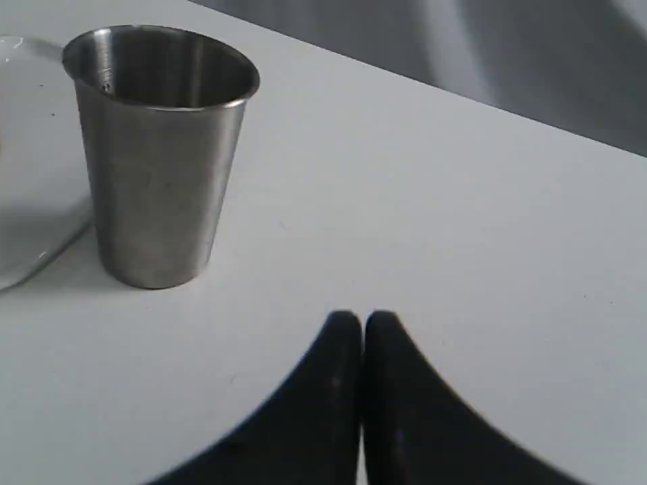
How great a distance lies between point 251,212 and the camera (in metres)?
0.415

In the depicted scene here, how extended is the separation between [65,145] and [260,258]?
0.163 metres

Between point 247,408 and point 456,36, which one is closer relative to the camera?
point 247,408

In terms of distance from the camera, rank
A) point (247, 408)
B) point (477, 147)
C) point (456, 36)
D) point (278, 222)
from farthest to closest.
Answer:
point (456, 36), point (477, 147), point (278, 222), point (247, 408)

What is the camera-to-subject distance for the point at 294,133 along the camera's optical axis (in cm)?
51.1

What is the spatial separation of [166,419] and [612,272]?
0.348 metres

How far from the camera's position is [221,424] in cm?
28.7

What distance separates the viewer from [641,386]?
1.205ft

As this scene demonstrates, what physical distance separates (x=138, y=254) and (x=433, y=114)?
376mm

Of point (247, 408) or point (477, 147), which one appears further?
point (477, 147)

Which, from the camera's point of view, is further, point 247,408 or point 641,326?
point 641,326

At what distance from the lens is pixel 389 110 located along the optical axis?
591mm

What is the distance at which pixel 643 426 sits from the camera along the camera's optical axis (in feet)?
1.122

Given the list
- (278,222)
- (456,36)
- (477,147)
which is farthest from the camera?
(456,36)

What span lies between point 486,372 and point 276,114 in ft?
0.968

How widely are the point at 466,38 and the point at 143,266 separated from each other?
794 mm

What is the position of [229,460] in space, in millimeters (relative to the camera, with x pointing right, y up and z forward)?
(-10, -24, 67)

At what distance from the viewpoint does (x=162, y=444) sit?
0.895 ft

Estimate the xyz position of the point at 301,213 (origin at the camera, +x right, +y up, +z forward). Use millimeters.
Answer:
(-15, 21, 426)

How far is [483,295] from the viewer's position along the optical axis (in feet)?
1.320

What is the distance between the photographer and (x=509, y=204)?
50.3cm

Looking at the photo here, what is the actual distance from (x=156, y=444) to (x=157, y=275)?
9.7 cm

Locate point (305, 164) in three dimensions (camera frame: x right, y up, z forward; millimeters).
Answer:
(-14, 62, 478)
